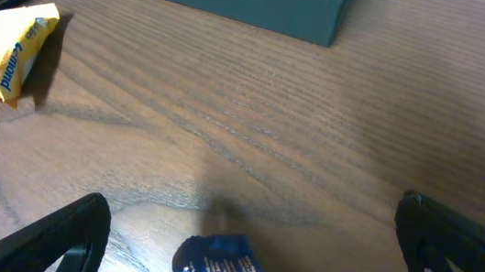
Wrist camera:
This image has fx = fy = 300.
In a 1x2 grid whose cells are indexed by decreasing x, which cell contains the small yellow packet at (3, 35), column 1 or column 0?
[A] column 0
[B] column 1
[B] column 1
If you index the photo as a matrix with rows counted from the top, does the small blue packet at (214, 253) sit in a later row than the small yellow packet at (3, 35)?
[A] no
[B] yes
[B] yes
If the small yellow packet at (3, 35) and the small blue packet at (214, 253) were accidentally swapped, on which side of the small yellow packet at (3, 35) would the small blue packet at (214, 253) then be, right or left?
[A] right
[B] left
[B] left
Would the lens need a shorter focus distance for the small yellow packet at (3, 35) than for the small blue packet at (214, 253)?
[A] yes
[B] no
[B] no
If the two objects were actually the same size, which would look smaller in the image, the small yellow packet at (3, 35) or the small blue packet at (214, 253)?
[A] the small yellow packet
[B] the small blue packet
[A] the small yellow packet
